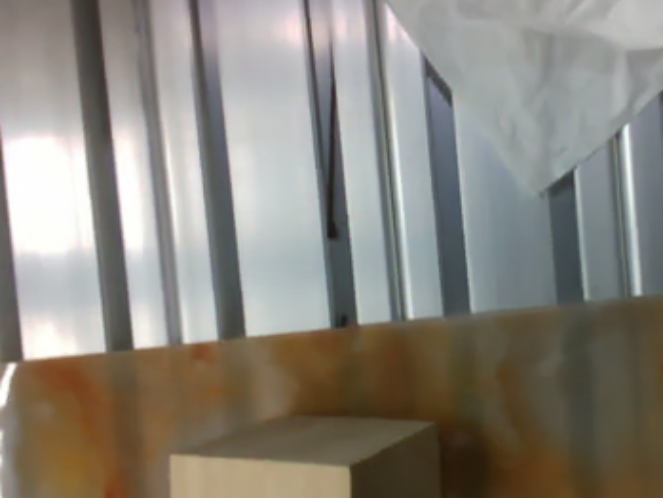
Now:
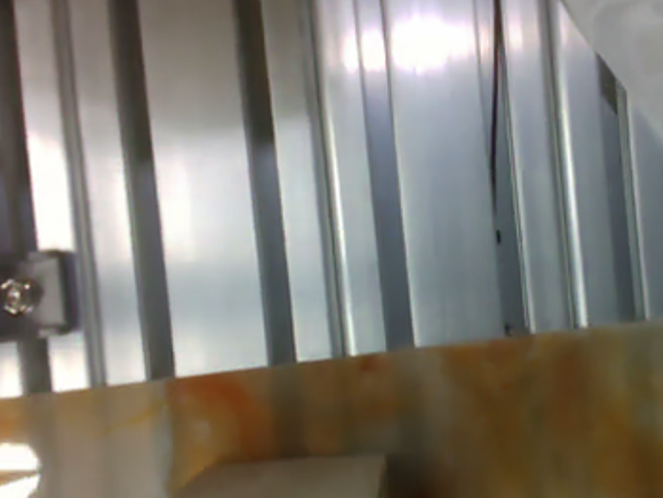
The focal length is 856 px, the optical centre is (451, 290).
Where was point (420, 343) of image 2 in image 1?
[251, 332]
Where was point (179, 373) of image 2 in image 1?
[27, 357]
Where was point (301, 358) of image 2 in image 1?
[138, 345]
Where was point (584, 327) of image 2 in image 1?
[410, 320]
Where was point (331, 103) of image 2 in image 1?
[165, 98]
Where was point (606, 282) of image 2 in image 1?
[432, 276]
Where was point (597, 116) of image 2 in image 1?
[423, 110]
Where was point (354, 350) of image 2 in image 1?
[188, 339]
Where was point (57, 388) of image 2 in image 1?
out of view
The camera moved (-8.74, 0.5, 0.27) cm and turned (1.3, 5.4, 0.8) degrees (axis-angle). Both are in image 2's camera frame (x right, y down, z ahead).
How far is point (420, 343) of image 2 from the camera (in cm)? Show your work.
In image 1: (251, 332)
Lens distortion: small
With the camera's turn undone = (251, 332) rotated by (-1.3, -5.4, -0.8) degrees = (164, 356)
Parallax in x = 164 - 420 = -256 px
Pixels from centre = 164 - 451 = -287 px
Depth = (focal length * move right - pixels from centre * move ahead) / parallax = (856 * (-8.74) - (-287) * 0.27) / (-256) = (-7481.44 - (-77.49)) / (-256) = -7403.95 / (-256) = 28.9 cm
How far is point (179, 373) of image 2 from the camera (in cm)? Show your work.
In image 1: (27, 357)
Lens distortion: small
With the camera's turn undone = (27, 357) rotated by (-1.3, -5.4, -0.8) degrees = (-79, 388)
Parallax in x = -79 - 179 = -258 px
Pixels from centre = -79 - 451 = -530 px
Depth = (focal length * move right - pixels from centre * move ahead) / parallax = (856 * (-8.74) - (-530) * 0.27) / (-258) = (-7481.44 - (-143.1)) / (-258) = -7338.34 / (-258) = 28.4 cm
